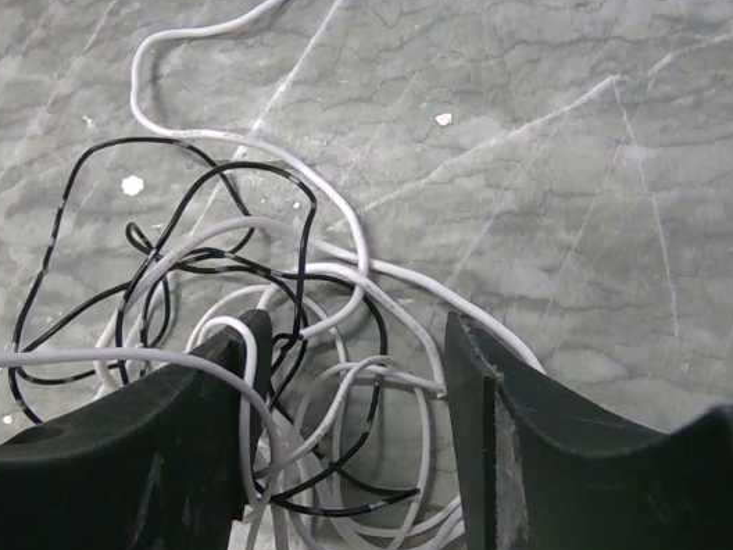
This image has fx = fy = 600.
Q1. Judging by depth only, is the point at (195, 439) nearer to the viewer than the point at (222, 47)? True or false?
A1. True.

Q2. If I'm looking through this camera, how far away is the point at (318, 246) (cm)? Just the number.
A2. 16.8

Q3. Which is farther away in this picture, the point at (460, 459) or the point at (311, 268)?
A3. point at (311, 268)

Q4. How much distance separates the camera from the point at (428, 217) (cm)? Just the number.
A4. 16.2

Q5. What's the 3D distance the point at (311, 268) to the point at (222, 47) (cm)? Just the number.
A5. 7.9

Q6. Depth of the point at (349, 28) from the viewer (cm)? Just the number.
A6. 17.8

